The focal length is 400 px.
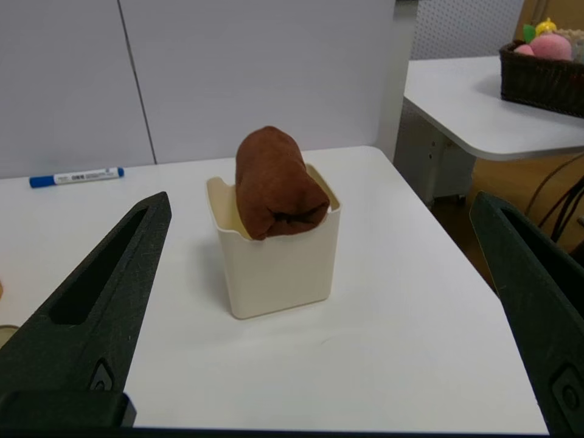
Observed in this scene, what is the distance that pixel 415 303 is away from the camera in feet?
1.422

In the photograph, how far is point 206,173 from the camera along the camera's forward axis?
664mm

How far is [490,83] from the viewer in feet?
3.407

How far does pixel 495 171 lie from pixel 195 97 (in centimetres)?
193.0

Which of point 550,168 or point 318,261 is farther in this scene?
point 550,168

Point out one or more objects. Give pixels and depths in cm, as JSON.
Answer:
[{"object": "towel roll", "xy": [276, 183], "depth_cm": 33.0}, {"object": "white box", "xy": [283, 268], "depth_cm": 37.9}]

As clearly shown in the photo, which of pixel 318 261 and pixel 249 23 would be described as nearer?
pixel 318 261

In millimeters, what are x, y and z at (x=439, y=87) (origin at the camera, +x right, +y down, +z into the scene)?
(375, -334, 1009)

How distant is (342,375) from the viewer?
0.362 m

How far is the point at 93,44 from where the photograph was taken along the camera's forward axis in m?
0.559

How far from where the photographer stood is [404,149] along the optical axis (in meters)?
1.362

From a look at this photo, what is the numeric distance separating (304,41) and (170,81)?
0.216 m

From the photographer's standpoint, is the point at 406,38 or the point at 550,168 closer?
the point at 406,38

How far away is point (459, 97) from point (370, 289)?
707 mm

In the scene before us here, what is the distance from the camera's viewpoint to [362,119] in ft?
2.322

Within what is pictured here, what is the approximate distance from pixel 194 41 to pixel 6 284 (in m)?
0.410

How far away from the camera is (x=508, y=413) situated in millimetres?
335

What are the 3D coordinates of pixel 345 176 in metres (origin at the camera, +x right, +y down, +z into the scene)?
(0.089, -0.071, 0.656)
